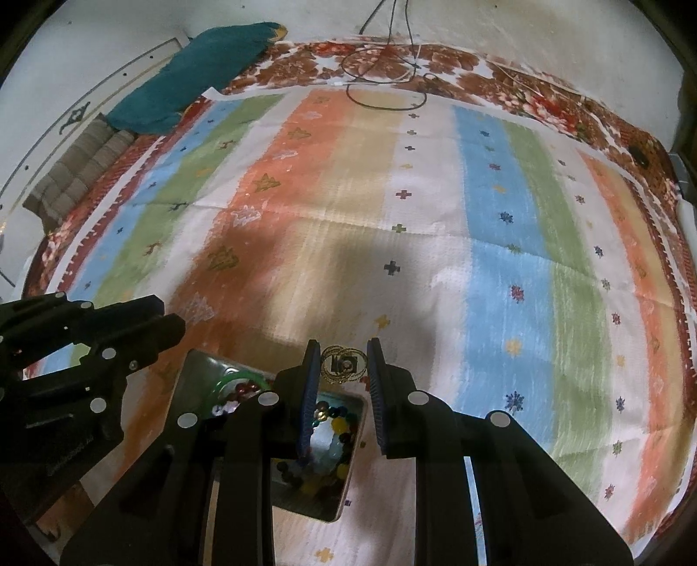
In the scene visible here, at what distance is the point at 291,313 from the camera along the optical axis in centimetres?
26.0

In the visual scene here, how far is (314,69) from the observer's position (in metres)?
0.568

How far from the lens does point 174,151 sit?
0.439m

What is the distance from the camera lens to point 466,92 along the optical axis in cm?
49.5

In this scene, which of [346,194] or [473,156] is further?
[473,156]

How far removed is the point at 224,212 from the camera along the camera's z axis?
1.072ft

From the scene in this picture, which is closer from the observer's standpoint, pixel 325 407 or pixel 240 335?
pixel 325 407

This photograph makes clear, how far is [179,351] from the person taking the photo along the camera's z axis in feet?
0.766

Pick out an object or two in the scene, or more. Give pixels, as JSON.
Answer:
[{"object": "green bangle", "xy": [227, 381]}]

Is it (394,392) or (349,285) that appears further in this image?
(349,285)

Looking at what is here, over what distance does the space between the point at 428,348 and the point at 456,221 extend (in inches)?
6.37

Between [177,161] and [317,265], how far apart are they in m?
0.409

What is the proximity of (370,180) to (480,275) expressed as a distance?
0.620ft

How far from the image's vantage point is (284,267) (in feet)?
0.934

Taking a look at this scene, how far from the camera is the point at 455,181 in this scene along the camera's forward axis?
1.105 ft

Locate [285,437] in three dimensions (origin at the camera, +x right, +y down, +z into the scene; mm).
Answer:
(-18, 44, 67)

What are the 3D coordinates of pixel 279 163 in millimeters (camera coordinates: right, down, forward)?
(-105, -185, 370)
